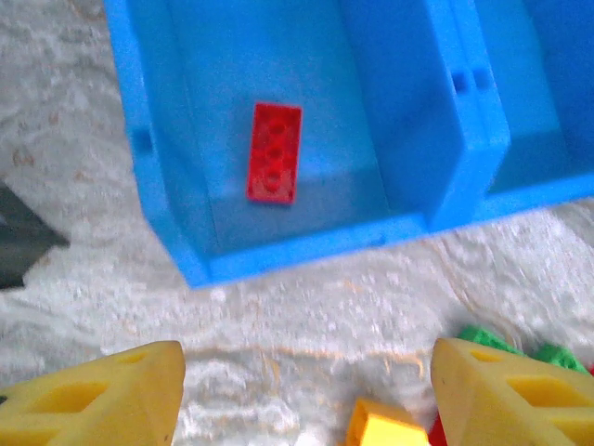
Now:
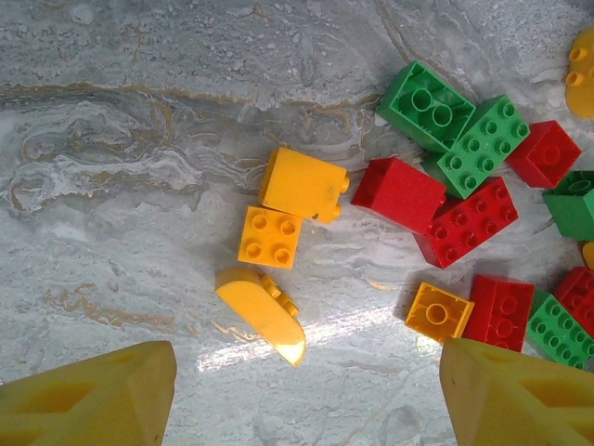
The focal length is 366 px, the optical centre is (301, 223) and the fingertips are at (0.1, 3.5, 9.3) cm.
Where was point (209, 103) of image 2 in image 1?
[308, 358]
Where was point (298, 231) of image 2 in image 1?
out of view
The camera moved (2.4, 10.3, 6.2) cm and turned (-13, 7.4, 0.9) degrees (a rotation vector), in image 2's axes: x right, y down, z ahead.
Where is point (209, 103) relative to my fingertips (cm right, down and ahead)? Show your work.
In image 1: (308, 358)
Lens distortion: small
With the camera's turn undone = (308, 358) rotated by (13, -7.4, -0.9) degrees = (263, 270)
Parallax in y = 270 - 103 = 167 px
Pixels from centre = 270 - 223 = 47 px
Depth = (focal length * move down - pixels from centre * move ahead) / parallax = (366 * 10.3 - 47 * 6.2) / 167 = (3769.8 - 291.4) / 167 = 3478.4 / 167 = 20.8 cm
Right of the camera = (x - centre x) * depth / focal length = (209 - 301) * 20.8 / 366 = -5.2 cm
Down from the camera = (y - centre y) * depth / focal length = (103 - 223) * 20.8 / 366 = -6.8 cm
Offset = (right, down, depth) - fingertips = (-5.2, -6.8, 20.8) - (0.1, 3.5, 9.3) = (-5.3, -10.3, 11.5) cm
Between the fingers? no
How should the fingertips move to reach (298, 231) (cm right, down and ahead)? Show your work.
In image 1: out of view, so can't triangulate
Depth by eye: about 20.7 cm
Right of the camera = (x - centre x) * depth / focal length = (298 - 301) * 20.7 / 366 = -0.2 cm
Down from the camera = (y - centre y) * depth / focal length = (231 - 223) * 20.7 / 366 = 0.5 cm
Offset = (right, down, depth) - fingertips = (-0.2, 0.5, 20.7) - (0.1, 3.5, 9.3) = (-0.3, -3.0, 11.4) cm
Between the fingers? no
